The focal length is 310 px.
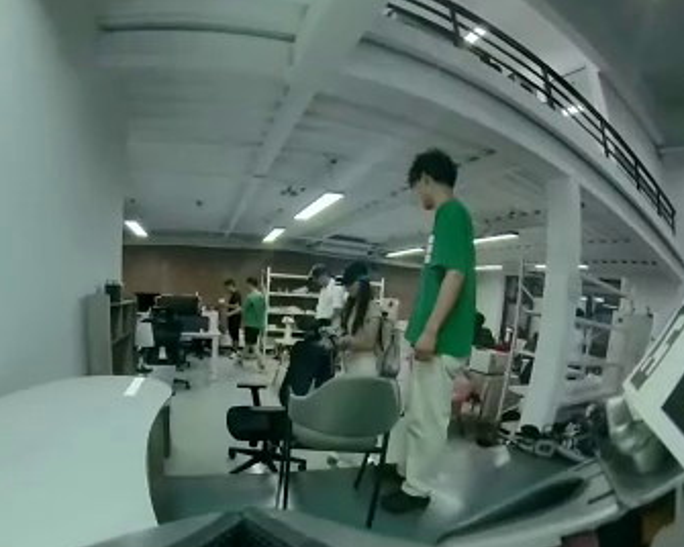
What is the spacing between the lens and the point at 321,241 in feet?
17.770

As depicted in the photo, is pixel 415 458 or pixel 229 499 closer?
pixel 229 499

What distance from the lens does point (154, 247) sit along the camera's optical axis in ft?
14.848

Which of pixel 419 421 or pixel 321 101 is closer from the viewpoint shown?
pixel 419 421

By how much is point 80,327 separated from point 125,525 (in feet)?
4.747

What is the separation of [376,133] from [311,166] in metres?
0.914

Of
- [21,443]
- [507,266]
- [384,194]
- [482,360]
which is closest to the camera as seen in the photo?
[21,443]

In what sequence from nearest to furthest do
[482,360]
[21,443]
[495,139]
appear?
[21,443] → [495,139] → [482,360]

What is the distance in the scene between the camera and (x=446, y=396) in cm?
146.7

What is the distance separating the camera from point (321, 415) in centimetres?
112.8

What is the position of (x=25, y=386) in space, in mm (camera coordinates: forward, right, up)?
(631, -1046, -324)

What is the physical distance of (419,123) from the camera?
280.6 centimetres

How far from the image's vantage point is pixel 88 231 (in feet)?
4.454

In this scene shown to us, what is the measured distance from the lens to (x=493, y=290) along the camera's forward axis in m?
5.633

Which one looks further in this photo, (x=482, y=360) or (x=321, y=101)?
(x=482, y=360)

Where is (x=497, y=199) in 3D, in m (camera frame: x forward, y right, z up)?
(4.401, 2.115, 1.056)

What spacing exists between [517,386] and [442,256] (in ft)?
9.200

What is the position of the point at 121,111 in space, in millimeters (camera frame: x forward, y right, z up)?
(1873, -1472, 1310)

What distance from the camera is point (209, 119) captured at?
2468mm

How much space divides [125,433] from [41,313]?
807 millimetres

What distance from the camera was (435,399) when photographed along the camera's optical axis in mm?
1456

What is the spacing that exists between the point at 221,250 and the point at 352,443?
4.340m

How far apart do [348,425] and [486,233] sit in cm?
507.8
